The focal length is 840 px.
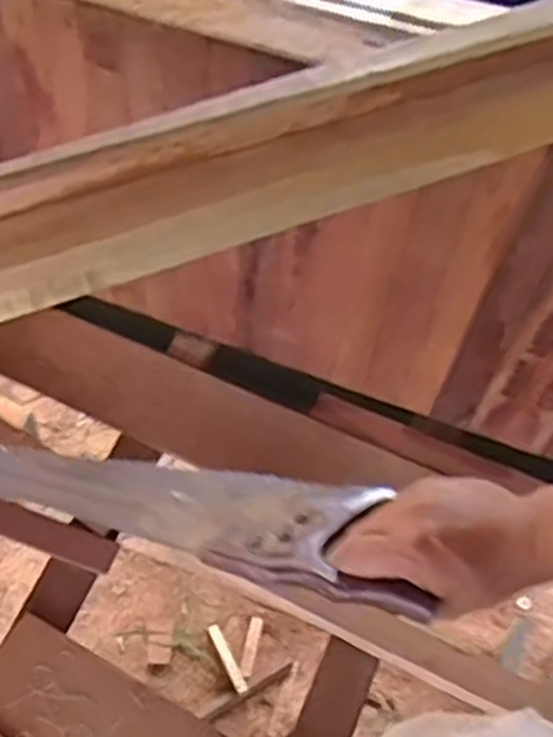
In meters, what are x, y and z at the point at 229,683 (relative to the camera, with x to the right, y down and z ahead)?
(-0.117, 0.814, 2.097)

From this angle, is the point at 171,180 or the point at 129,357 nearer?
the point at 171,180

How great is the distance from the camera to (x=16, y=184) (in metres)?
0.868

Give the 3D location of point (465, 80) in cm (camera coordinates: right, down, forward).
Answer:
(20.3, -30.8, 103.4)

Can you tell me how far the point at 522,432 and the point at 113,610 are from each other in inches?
46.09

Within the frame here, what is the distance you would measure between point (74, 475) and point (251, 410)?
0.883 meters

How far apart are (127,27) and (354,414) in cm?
74.1

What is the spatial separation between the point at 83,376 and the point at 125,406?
112 mm

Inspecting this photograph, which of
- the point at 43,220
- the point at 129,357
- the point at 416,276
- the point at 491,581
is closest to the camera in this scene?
the point at 491,581

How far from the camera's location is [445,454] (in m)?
1.565

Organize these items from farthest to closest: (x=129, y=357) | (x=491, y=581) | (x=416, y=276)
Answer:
1. (x=129, y=357)
2. (x=416, y=276)
3. (x=491, y=581)

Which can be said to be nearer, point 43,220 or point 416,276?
point 43,220

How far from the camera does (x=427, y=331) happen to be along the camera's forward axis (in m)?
1.440

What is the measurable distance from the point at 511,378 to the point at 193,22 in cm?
72.0

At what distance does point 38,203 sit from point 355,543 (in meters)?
0.536

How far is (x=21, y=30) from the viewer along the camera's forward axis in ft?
4.340

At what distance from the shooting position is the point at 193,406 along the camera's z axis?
1.533 metres

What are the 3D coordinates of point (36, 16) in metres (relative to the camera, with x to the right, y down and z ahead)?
(-0.352, -0.503, 1.299)

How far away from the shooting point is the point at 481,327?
1.395 metres

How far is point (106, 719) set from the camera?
3.955 feet

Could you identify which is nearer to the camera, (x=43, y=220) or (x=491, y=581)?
(x=491, y=581)

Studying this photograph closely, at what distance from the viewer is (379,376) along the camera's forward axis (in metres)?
1.561

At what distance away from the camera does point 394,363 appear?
1520 mm
